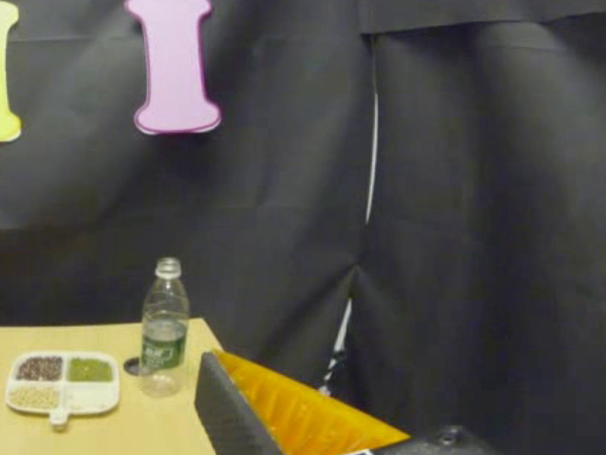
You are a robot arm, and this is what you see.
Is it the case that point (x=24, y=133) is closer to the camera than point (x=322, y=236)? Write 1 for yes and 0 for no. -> 1
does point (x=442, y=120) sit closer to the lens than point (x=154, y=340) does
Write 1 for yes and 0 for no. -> 0
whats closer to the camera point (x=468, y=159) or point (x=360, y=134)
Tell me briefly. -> Point (x=468, y=159) is in front.
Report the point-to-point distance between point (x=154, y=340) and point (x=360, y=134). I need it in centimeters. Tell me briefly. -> Close to 63.1 centimetres.
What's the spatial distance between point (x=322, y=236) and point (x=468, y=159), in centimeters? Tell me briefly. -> Just about 35.9 centimetres.
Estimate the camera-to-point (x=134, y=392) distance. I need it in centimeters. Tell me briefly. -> Roughly 56.4 centimetres from the viewpoint.
